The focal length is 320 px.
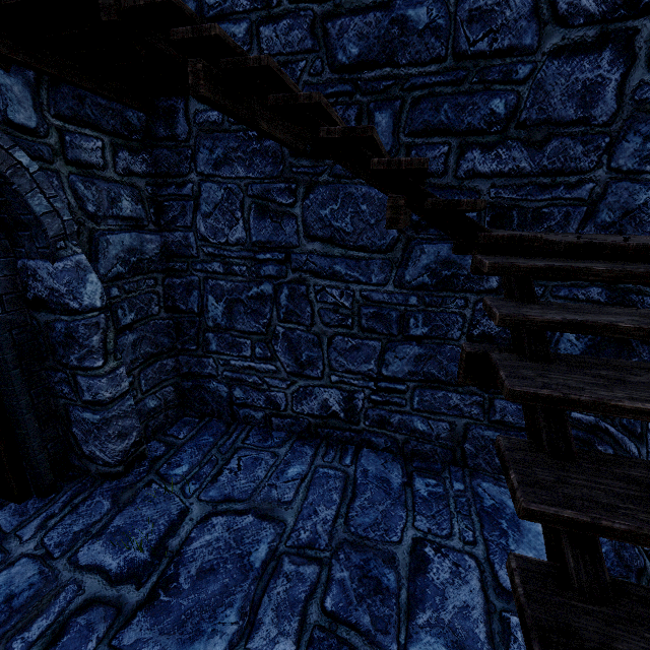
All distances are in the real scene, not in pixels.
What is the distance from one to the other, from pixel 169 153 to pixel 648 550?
22.5 feet

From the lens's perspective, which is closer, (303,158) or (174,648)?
(174,648)

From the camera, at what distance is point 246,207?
4305mm

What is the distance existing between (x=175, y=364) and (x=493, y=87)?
5.44 metres

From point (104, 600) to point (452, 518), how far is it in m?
3.60

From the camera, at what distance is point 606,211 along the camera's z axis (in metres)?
3.31

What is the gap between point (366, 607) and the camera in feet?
9.57

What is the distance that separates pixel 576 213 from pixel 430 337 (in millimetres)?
1992

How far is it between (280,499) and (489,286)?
11.8ft

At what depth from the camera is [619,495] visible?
982 mm

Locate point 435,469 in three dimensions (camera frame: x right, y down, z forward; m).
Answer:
(1.54, 2.03, 4.55)

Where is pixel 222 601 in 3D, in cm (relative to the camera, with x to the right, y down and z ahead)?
(-92, 250, 294)

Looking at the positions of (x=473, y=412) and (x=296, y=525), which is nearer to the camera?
(x=296, y=525)

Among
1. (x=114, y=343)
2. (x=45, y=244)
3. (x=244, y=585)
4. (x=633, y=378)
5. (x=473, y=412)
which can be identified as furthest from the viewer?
(x=473, y=412)

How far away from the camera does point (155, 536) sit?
351 cm

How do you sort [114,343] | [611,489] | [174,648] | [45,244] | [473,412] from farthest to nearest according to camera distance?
[473,412], [114,343], [45,244], [174,648], [611,489]

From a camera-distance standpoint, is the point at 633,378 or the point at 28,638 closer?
the point at 633,378

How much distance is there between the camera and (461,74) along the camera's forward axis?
3.29m

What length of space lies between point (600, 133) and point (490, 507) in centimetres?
422

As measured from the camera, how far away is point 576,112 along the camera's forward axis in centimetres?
314

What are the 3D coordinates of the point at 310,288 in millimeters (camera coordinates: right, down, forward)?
(-200, -489, 4406)

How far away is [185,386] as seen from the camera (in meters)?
5.40

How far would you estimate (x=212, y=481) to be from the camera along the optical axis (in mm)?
4246
